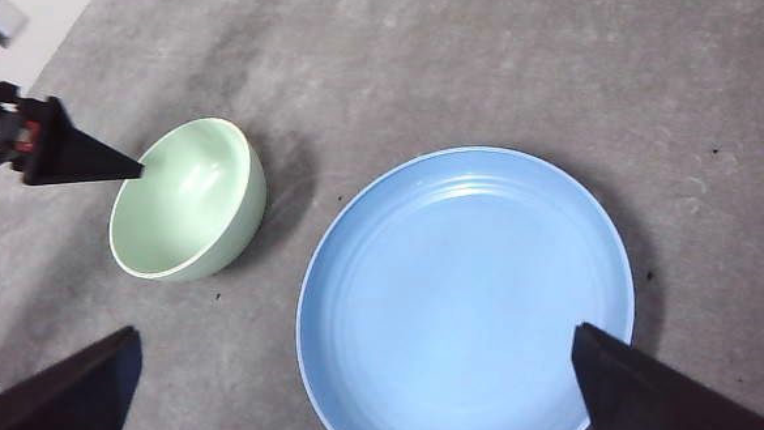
Operator: Would cropping away the right half of this picture keep the green bowl at (187, 217) in view?
Robot: yes
Operator: If the image centre were the origin and the x-axis pointed right, would the green bowl at (187, 217)'s x value be positive or negative?
Robot: negative
